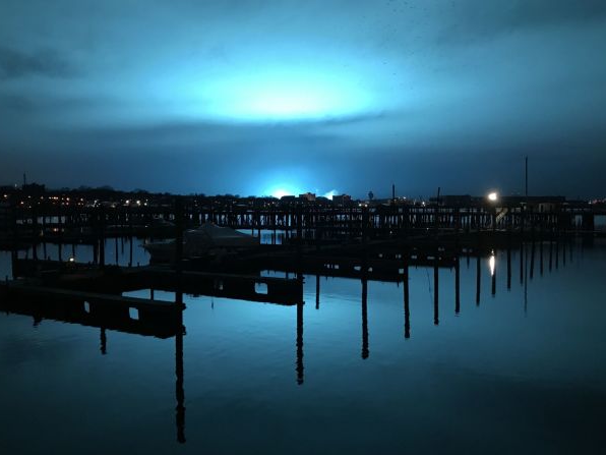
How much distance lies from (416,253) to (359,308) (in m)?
11.3

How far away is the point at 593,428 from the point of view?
31.2ft

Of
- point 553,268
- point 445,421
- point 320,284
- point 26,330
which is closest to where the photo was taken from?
point 445,421

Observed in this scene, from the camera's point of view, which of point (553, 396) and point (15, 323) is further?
point (15, 323)

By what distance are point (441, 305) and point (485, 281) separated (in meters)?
8.35

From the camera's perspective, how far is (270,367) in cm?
1276

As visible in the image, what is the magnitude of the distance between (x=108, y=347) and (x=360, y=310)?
948 centimetres

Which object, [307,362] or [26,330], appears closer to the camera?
[307,362]

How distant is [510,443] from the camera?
29.5 ft

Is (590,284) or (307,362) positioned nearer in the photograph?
(307,362)

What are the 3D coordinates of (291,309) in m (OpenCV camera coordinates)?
(-0.45, 3.16, 19.71)

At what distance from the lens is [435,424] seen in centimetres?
982

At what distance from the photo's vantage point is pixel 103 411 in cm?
1012

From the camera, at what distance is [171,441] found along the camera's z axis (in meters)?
9.11

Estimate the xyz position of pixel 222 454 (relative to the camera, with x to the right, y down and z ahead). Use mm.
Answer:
(-1376, 3863, 8770)

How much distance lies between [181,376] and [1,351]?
24.1 feet

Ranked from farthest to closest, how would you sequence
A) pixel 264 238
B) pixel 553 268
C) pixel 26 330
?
pixel 264 238
pixel 553 268
pixel 26 330

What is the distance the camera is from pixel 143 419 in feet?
32.1

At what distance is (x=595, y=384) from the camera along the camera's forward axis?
11908 millimetres

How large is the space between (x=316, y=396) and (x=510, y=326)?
9749mm

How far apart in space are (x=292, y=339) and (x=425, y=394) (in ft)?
16.5

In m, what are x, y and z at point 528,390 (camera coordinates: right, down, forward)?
(4.99, 3.60, 11.34)

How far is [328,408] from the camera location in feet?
34.3
